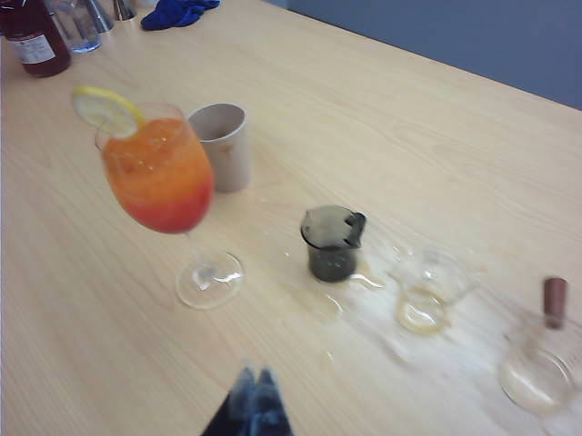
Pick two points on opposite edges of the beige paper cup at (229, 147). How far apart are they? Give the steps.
Physical size: about 10.9 cm
Edges: (212, 104), (244, 186)
Size in the image = sqrt((244 - 212)^2 + (186 - 104)^2) = 88 px
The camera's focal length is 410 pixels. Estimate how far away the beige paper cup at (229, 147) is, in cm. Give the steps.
Depth = focal length * physical size / size in the image = 410 * 10.9 / 88 = 50.8 cm
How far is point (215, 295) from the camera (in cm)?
43.5
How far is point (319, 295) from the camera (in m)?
0.424
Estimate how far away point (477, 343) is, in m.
0.375
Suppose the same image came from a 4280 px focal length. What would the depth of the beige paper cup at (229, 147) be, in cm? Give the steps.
Depth = focal length * physical size / size in the image = 4280 * 10.9 / 88 = 530.1 cm
